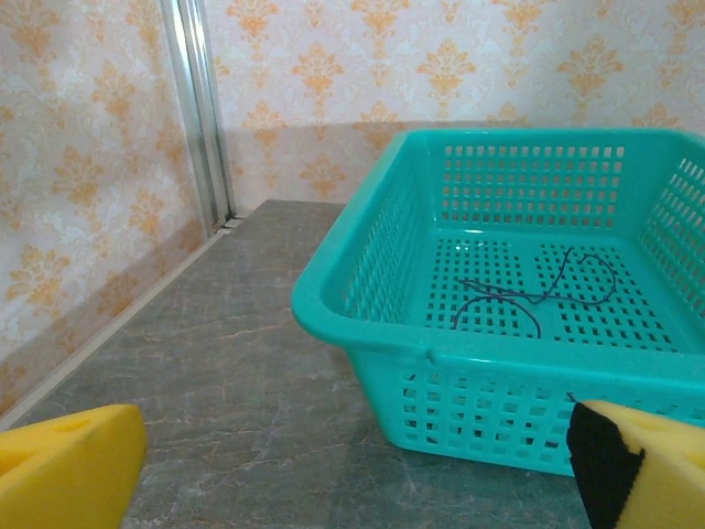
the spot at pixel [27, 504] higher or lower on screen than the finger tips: Lower.
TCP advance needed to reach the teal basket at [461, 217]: 365 millimeters.
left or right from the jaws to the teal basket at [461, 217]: Right.
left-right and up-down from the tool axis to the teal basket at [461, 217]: Right 113 millimeters, then down 81 millimeters.
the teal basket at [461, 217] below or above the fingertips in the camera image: Above.
